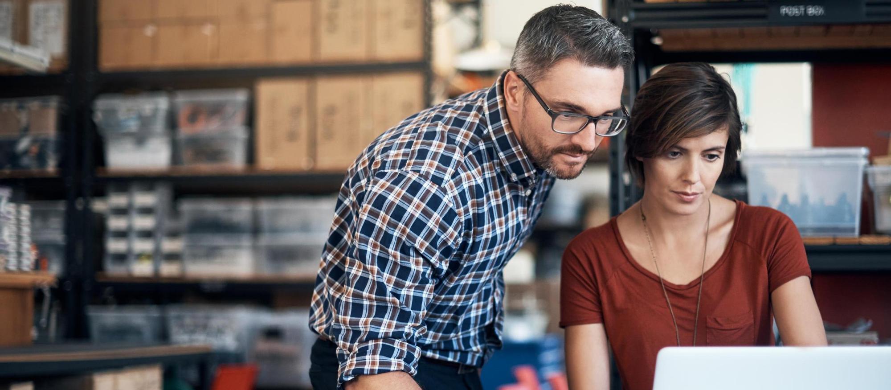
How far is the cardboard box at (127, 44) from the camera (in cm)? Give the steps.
Endpoints: (99, 46), (154, 46)
Actual span ≈ 26.0 cm
Apparent span = 154 − 99 = 55 px
Focal length ≈ 790 px
Distance = focal length × actual span / apparent span = 790 × 26.0 / 55 = 373.5 cm
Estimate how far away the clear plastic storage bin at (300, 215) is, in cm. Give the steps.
Endpoints: (257, 214), (334, 214)
Actual span ≈ 35.7 cm
Apparent span = 334 − 257 = 77 px
Distance = focal length × actual span / apparent span = 790 × 35.7 / 77 = 366.3 cm
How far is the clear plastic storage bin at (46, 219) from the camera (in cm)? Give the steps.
Endpoints: (46, 200), (46, 242)
Actual span ≈ 19.5 cm
Apparent span = 242 − 200 = 42 px
Distance = focal length × actual span / apparent span = 790 × 19.5 / 42 = 366.8 cm
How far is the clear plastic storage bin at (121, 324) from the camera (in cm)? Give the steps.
Endpoints: (88, 323), (163, 323)
Actual span ≈ 34.9 cm
Apparent span = 163 − 88 = 75 px
Distance = focal length × actual span / apparent span = 790 × 34.9 / 75 = 367.6 cm
